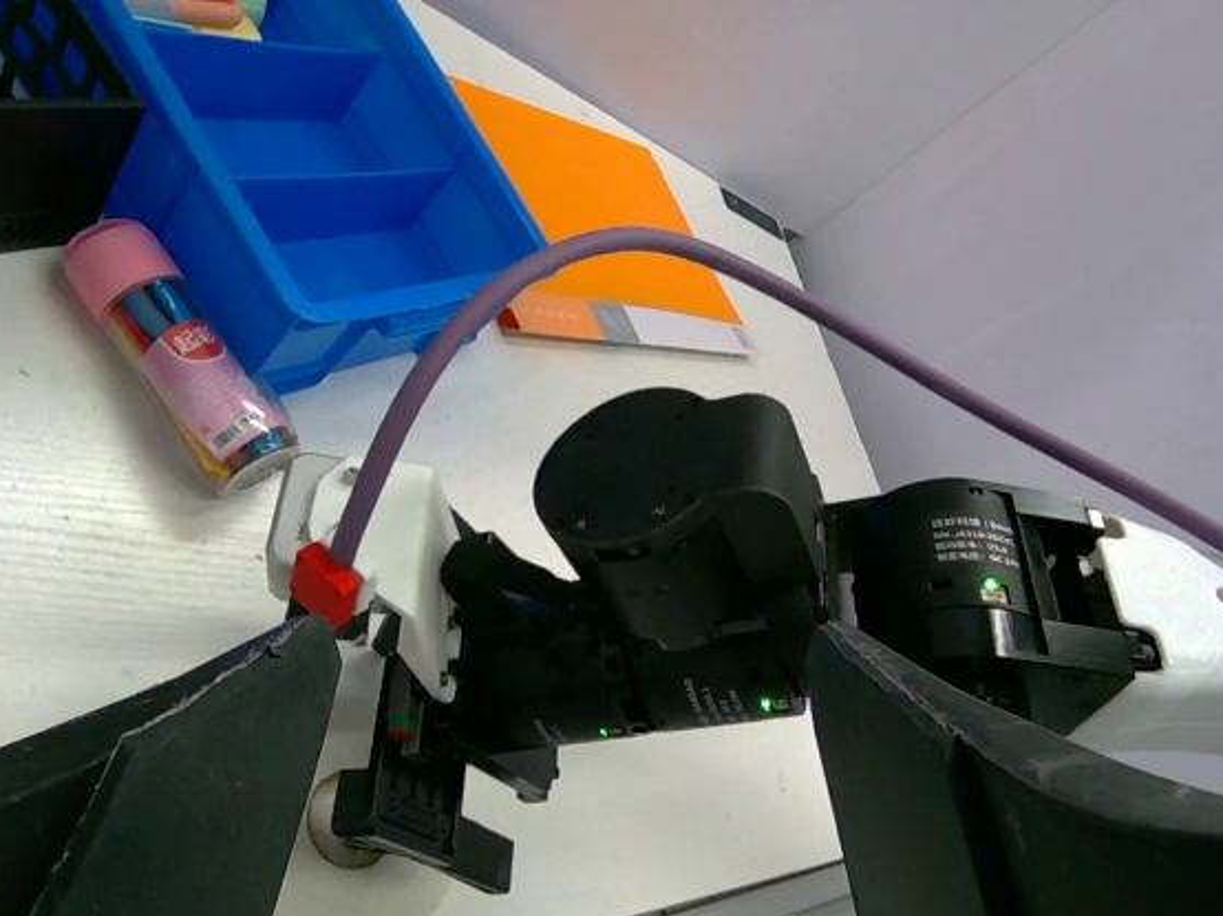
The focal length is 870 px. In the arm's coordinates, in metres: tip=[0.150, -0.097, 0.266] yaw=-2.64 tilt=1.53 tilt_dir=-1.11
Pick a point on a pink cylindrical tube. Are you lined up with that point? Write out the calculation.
Pink cylindrical tube: at (179, 354)
Where the gripper would land if it went straight down: (98, 899)
Gap right in the image: about -0.049 m (measured parallel to the ground, though from here the point appears right of the landing spot)
Gap up in the image: about 0.205 m
Image right, in the arm's axes = (cos(yaw), sin(yaw)) = (cos(-2.64), sin(-2.64)) = (-0.877, -0.481)
Image up, in the arm's axes = (-sin(yaw), cos(yaw)) = (0.481, -0.877)
Move = gap right * image right + gap up * image up = -0.049 * (-0.877, -0.481) + 0.205 * (0.481, -0.877) = (0.142, -0.156) m
Goal = tip + move = (0.150, -0.097) + (0.142, -0.156) = (0.292, -0.253) m
Length of the move = sqrt(0.142^2 + (-0.156)^2) = 0.211 m
Lined up (within 0.02 m)? 0.211 >= 0.02, so no
